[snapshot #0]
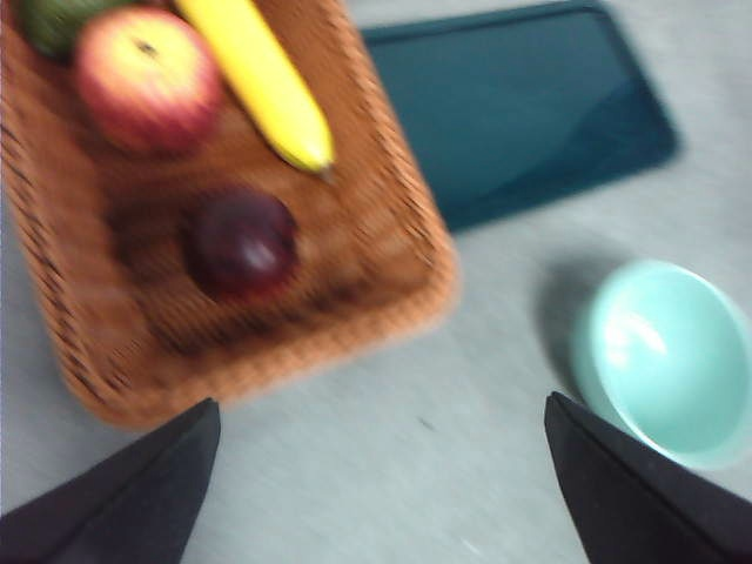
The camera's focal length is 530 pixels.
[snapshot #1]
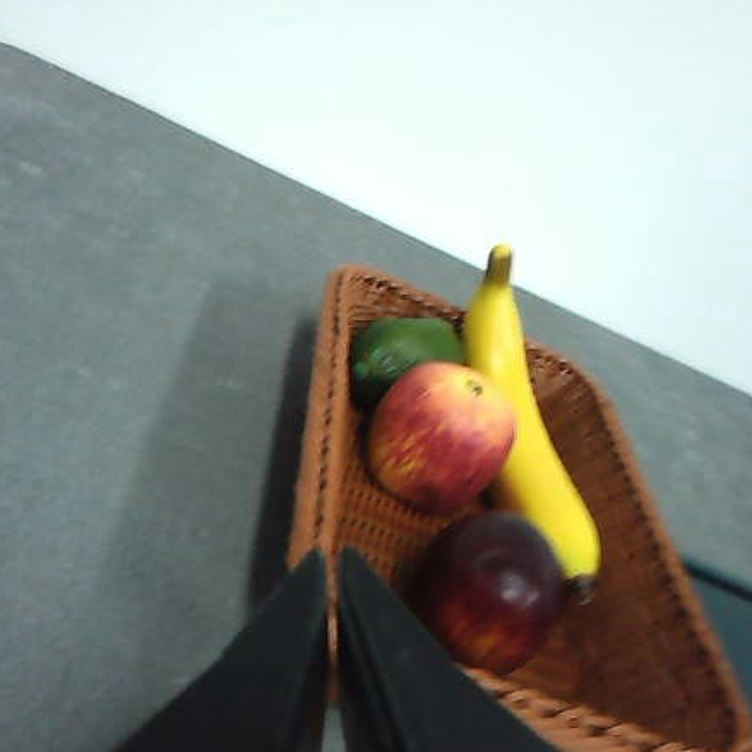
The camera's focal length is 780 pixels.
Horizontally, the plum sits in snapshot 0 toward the left.
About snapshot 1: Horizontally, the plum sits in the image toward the right.
